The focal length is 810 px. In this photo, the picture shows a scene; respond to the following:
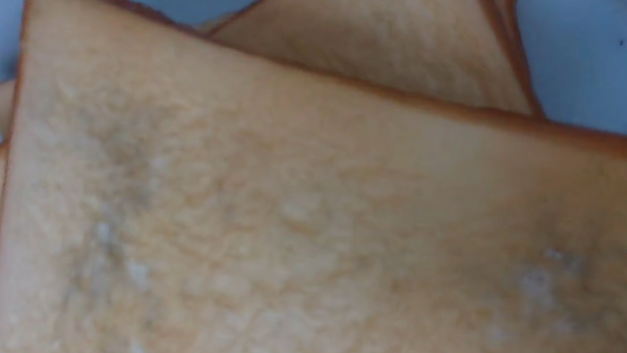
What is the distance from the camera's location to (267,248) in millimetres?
113

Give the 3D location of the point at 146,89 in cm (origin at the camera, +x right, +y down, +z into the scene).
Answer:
(-2.3, -1.2, 11.5)

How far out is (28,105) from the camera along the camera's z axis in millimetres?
118

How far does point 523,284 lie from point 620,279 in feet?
0.040

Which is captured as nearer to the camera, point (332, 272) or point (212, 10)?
point (332, 272)

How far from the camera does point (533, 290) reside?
0.107 m

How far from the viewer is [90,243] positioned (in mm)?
117

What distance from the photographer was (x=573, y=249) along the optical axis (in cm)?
10.6

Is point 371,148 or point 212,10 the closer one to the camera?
point 371,148

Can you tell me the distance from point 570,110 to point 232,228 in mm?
91

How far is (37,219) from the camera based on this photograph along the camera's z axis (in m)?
0.118

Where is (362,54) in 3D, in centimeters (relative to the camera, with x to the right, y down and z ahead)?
(0.8, -1.9, 12.9)

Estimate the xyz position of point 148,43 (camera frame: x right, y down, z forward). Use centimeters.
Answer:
(-2.3, -1.8, 11.4)

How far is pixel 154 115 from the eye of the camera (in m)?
0.115

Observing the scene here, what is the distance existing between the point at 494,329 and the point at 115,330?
0.054 meters

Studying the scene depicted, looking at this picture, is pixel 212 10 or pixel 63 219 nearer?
pixel 63 219

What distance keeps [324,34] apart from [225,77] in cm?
2.4

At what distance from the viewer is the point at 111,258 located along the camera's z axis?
0.116 m

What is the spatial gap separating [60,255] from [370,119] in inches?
1.93

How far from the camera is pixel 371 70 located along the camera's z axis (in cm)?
12.9
